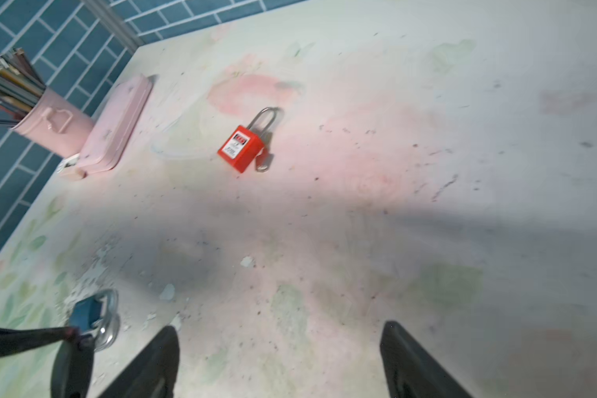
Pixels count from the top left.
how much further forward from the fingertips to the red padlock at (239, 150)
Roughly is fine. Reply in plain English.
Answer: Along the tool axis, the red padlock at (239, 150) sits beyond the tool tip by 0.24 m.
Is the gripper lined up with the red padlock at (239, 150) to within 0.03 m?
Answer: no
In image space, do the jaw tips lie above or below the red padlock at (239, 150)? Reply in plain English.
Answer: In the picture, the jaw tips are below the red padlock at (239, 150).
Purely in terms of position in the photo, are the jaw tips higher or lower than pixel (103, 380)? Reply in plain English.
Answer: In the photo, the jaw tips appear higher than pixel (103, 380).
